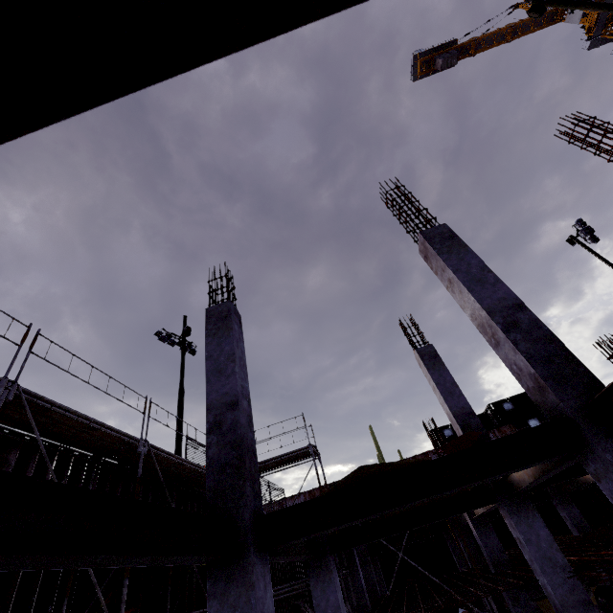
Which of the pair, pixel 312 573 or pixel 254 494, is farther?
pixel 312 573

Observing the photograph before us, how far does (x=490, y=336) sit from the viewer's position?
5.20m

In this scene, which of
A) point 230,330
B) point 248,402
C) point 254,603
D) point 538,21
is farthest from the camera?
point 538,21

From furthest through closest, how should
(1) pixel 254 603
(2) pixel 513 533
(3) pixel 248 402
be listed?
(2) pixel 513 533 > (3) pixel 248 402 > (1) pixel 254 603

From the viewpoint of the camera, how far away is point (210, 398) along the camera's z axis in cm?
538

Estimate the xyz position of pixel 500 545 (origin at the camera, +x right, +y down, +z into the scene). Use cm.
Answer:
(668, 823, 1055)

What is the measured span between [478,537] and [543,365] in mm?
10164

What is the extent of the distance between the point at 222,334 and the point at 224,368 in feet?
2.64

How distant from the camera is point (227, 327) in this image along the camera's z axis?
6.34m

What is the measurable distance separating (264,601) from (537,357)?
486 centimetres

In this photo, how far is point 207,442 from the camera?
16.1ft

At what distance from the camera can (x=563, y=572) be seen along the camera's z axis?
645 cm

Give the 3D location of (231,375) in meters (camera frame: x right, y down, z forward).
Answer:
(-1.37, 1.26, 5.57)

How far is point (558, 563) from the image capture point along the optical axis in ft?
21.5

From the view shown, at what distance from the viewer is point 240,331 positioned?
6.79 meters

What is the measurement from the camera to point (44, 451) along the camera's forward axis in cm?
604

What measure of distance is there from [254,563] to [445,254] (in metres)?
5.89

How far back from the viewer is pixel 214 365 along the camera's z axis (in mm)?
5816

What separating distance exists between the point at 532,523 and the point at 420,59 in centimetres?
5628

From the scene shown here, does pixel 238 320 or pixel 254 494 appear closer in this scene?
pixel 254 494

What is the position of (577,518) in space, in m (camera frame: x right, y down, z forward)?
(12.43, 9.74, 14.08)

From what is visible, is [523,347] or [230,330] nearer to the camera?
[523,347]

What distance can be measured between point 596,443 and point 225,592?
15.7 feet
